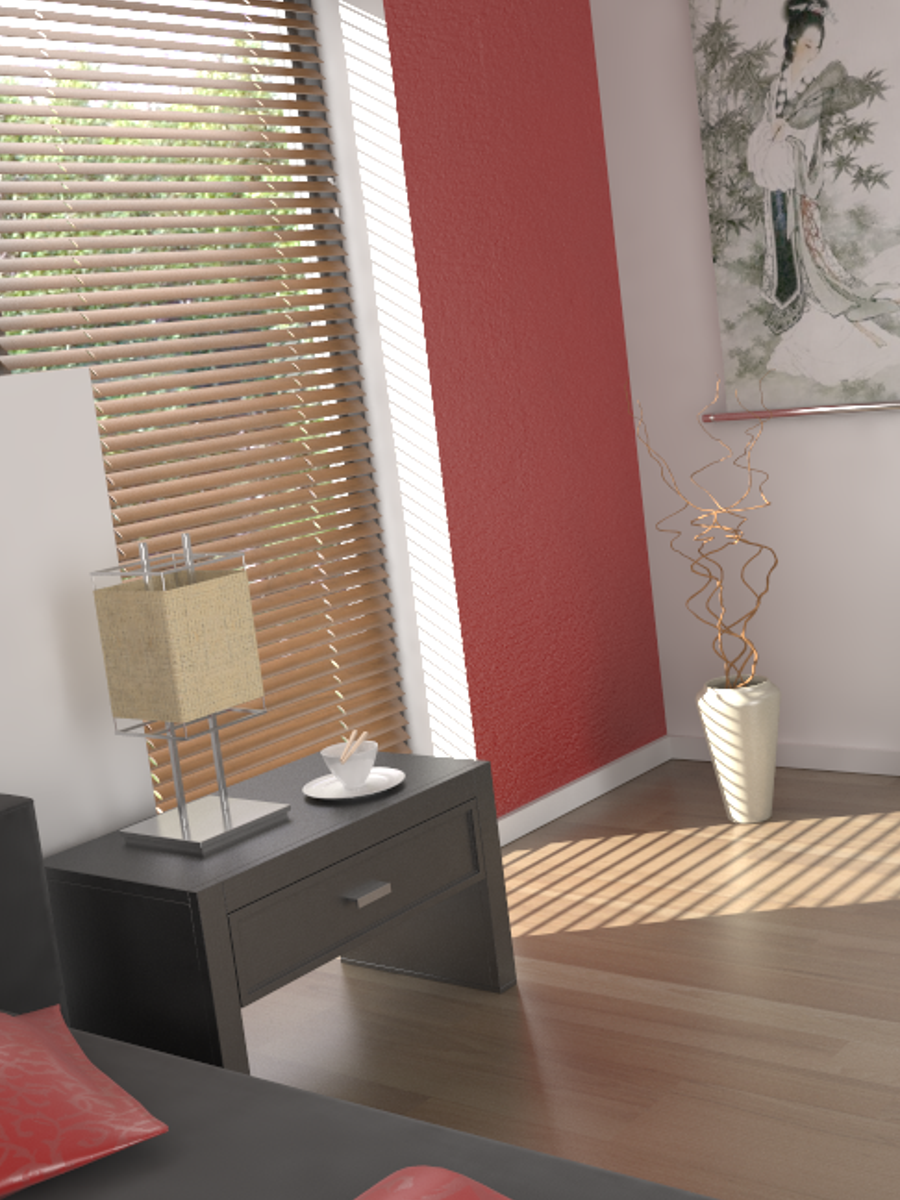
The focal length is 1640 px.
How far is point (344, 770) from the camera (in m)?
2.83
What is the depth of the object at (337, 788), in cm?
286.9
